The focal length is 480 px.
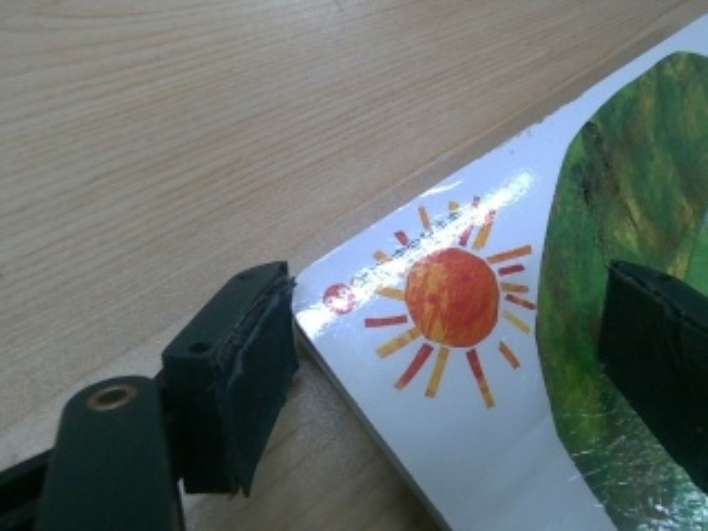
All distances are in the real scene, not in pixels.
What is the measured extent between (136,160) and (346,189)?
2.21 inches

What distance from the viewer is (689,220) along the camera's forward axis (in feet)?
0.385

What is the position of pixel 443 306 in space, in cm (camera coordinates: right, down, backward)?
(1.9, 0.8, -9.8)

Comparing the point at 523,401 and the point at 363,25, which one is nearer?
the point at 523,401

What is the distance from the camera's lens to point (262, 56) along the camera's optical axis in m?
0.150

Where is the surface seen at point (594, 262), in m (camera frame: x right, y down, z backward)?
(0.056, -0.001, -0.108)

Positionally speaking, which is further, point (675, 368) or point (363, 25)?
point (363, 25)

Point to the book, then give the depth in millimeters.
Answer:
[547,366], 95 millimeters

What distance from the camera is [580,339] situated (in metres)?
0.097

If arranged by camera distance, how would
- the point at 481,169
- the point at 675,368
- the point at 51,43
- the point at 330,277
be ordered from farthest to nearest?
the point at 51,43
the point at 481,169
the point at 330,277
the point at 675,368

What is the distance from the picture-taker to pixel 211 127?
139mm

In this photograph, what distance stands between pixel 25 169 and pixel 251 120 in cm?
5.8

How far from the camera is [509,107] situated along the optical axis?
0.152 m

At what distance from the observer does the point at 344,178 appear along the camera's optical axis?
13.7 cm

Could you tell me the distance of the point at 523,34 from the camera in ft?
0.544

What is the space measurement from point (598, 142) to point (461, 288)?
66 millimetres

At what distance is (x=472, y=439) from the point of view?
3.51 inches
